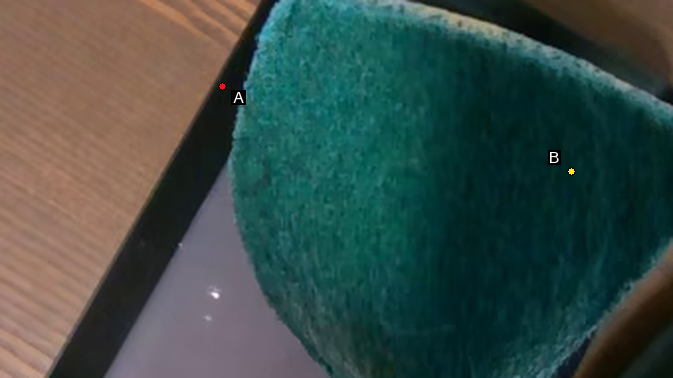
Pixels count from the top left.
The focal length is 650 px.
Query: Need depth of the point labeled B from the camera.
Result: 8.0 centimetres
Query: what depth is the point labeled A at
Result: 28.0 centimetres
